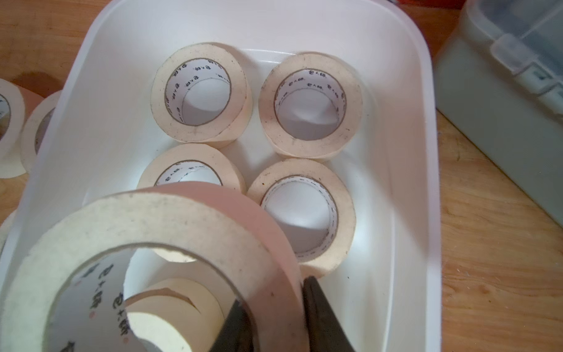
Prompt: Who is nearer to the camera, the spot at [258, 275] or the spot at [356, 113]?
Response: the spot at [258, 275]

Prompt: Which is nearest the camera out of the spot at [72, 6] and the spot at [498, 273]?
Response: the spot at [498, 273]

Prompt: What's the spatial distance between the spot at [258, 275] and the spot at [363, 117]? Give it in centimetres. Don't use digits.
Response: twenty-four centimetres

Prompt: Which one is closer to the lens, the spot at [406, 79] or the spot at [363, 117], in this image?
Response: the spot at [406, 79]

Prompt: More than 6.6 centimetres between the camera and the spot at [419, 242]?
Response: yes

